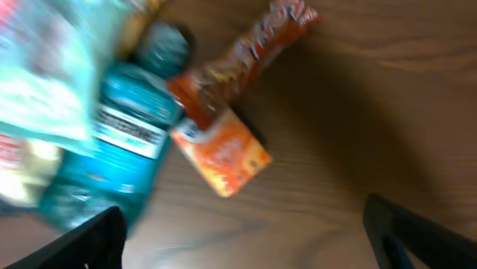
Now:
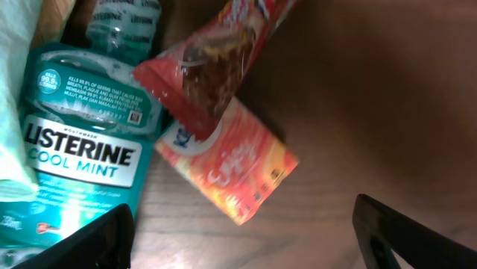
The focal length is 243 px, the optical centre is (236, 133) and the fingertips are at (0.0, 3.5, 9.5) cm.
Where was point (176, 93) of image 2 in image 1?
[191, 99]
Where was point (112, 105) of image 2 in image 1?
[151, 103]
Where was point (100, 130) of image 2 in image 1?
[142, 118]
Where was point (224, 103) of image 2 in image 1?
[221, 110]
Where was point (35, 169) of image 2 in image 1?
[98, 139]
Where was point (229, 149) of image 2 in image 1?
[223, 143]
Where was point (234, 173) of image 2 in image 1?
[225, 160]
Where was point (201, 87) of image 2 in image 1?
[207, 97]
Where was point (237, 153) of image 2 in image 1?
[228, 146]
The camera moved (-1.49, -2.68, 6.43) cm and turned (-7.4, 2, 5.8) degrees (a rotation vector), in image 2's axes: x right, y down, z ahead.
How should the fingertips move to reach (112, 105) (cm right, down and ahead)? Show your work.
In image 1: (151, 103)
Lens distortion: small
With the camera's turn undone = (151, 103) rotated by (7.4, -2, -5.8) degrees = (135, 79)
Disparity in y = 79 - 105 = -26 px
Pixels from centre = 79 - 133 = -54 px
Depth = (focal length * move down - pixels from centre * move ahead) / disparity = (243 * (-2.68) - (-54) * 6.43) / (-26) = (-651.24 - (-347.22)) / (-26) = -304.02 / (-26) = 11.7 cm
Right of the camera = (x - centre x) * depth / focal length = (112 - 236) * 11.7 / 243 = -6.0 cm
Down from the camera = (y - centre y) * depth / focal length = (105 - 133) * 11.7 / 243 = -1.3 cm
From the fingertips = (right, down, depth) - fingertips = (-6.0, -1.3, 11.7) - (0.0, 3.5, 9.5) = (-6.0, -4.8, 2.2) cm
If I closed now, would that point be between the fingertips? no
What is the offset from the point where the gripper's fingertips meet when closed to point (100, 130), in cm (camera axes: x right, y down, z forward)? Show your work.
In image 1: (142, 118)
Lens distortion: small
With the camera's turn undone = (142, 118) rotated by (7.4, -2, -5.8) degrees = (128, 96)
Disparity in y = 96 - 130 = -34 px
Pixels from centre = 96 - 133 = -37 px
Depth = (focal length * move down - pixels from centre * move ahead) / disparity = (243 * (-2.68) - (-37) * 6.43) / (-34) = (-651.24 - (-237.91)) / (-34) = -413.33 / (-34) = 12.2 cm
Right of the camera = (x - centre x) * depth / focal length = (100 - 236) * 12.2 / 243 = -6.8 cm
Down from the camera = (y - centre y) * depth / focal length = (130 - 133) * 12.2 / 243 = -0.2 cm
From the fingertips = (right, down, depth) - fingertips = (-6.8, -0.2, 12.2) - (0.0, 3.5, 9.5) = (-6.8, -3.7, 2.7) cm
If I closed now, would that point be between the fingertips? no
